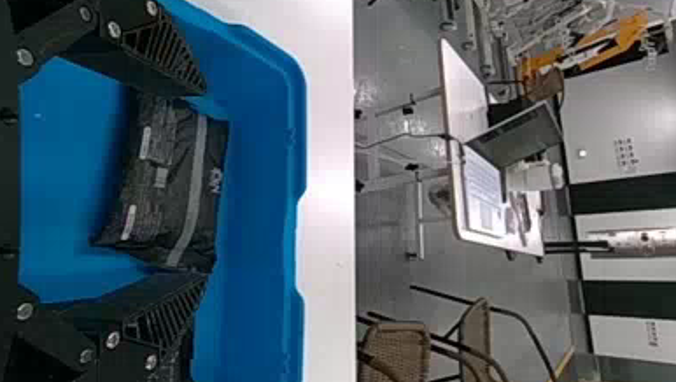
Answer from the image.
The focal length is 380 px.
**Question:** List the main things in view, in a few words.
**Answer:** Gripper, bin, package, table, laptop, chairs

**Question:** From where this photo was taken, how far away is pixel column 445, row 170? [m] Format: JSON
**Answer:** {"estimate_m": 1.14}

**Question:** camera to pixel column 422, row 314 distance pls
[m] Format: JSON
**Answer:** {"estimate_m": 2.27}

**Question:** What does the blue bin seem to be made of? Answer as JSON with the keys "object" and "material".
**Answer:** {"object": "blue bin", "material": "plastic"}

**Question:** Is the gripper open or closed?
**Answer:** The gripper is open, with its fingers spread apart.

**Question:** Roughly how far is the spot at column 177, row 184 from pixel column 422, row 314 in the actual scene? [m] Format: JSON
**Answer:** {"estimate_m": 2.21}

